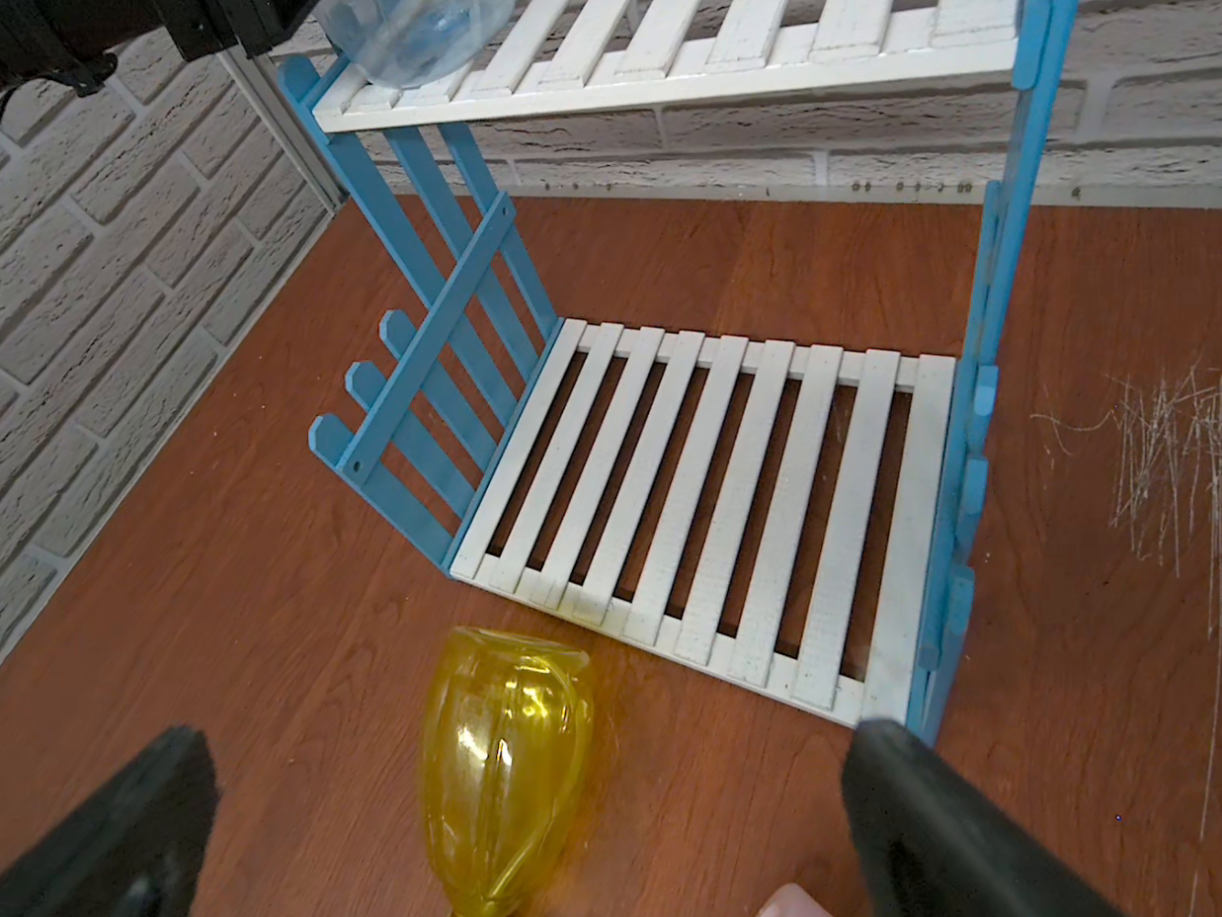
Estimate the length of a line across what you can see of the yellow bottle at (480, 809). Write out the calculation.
Physical span: about 7.2 cm
Edge pixels: (423, 800), (567, 825)
Span in pixels = sqrt((567 - 423)^2 + (825 - 800)^2) = 146 px
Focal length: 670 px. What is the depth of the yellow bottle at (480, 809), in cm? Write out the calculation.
Depth = focal length * physical span / span in pixels = 670 * 7.2 / 146 = 33.0 cm
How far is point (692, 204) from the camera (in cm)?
60.4
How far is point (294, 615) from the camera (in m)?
0.511
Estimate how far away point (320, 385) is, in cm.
66.1
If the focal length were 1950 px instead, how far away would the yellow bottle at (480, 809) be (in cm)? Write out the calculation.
Depth = focal length * physical span / span in pixels = 1950 * 7.2 / 146 = 96.2 cm
